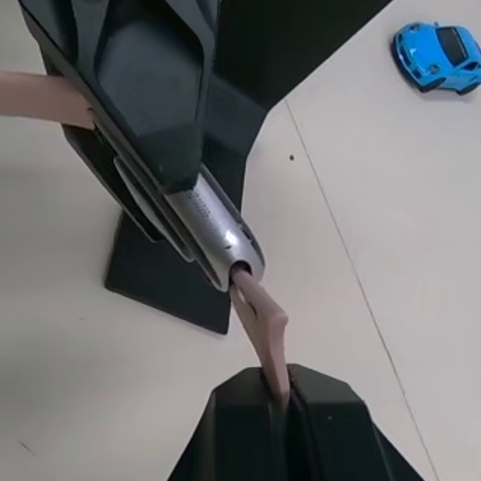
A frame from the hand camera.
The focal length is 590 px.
**Question:** The black bent sheet-metal stand at [111, 23] won't move. To reach it, does the pinkish-tan strap at [263, 317] go up or down in the image?
**Answer:** Up.

**Question:** If the black bent sheet-metal stand at [111, 23] stays put, which way does the pinkish-tan strap at [263, 317] go to reach it, right or left?
**Answer:** Left.

